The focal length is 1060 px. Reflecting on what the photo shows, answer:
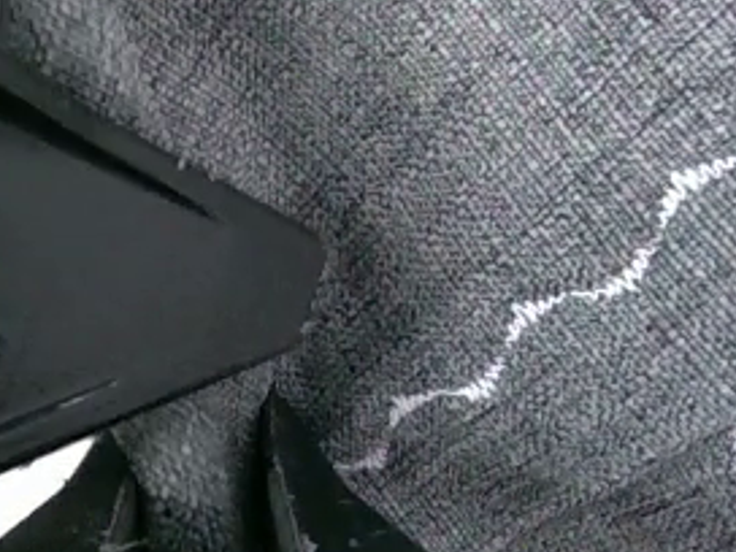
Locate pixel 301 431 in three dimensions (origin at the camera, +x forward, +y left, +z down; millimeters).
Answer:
(138, 9, 20)

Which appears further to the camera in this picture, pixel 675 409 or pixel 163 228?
pixel 675 409

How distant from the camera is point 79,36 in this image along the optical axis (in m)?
0.116

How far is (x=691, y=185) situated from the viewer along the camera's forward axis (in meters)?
0.119

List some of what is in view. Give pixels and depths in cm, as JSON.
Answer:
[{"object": "pale stitched hem", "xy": [685, 196], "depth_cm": 11.9}]

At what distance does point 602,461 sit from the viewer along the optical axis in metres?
0.135

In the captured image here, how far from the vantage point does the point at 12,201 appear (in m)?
0.084

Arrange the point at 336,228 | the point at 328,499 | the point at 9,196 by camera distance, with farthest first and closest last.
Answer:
1. the point at 336,228
2. the point at 328,499
3. the point at 9,196

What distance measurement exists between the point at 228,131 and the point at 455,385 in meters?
0.043

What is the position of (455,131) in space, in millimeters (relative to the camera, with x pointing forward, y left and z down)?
(125, -10, -17)

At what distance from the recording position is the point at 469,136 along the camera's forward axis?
0.125 m

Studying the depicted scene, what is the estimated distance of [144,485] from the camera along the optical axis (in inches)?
4.70

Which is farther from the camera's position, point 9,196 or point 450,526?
point 450,526

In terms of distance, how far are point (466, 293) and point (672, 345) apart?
0.024 m

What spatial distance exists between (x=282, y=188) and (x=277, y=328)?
4.0 cm

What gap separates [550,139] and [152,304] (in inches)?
2.07

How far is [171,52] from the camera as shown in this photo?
0.425ft

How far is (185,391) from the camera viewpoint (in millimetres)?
93
